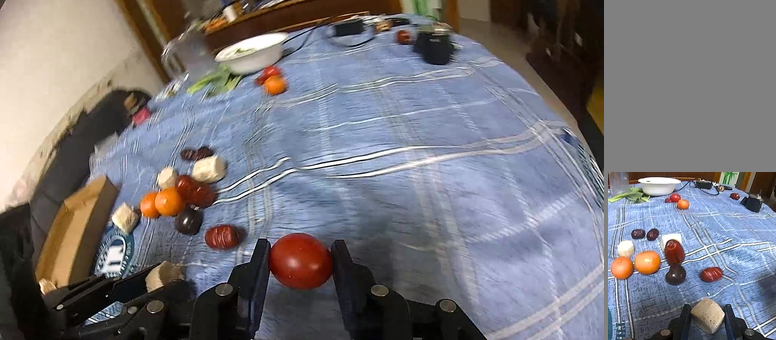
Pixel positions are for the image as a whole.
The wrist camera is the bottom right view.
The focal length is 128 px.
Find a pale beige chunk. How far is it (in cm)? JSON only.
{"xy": [708, 315], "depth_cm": 10.1}
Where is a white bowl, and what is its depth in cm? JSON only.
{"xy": [659, 185], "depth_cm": 30.6}
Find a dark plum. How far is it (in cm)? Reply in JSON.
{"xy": [676, 274], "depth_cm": 15.5}
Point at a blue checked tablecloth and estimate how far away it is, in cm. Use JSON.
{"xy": [749, 234], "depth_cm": 28.6}
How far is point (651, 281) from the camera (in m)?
0.157
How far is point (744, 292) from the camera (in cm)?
17.4
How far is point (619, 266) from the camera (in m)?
0.137
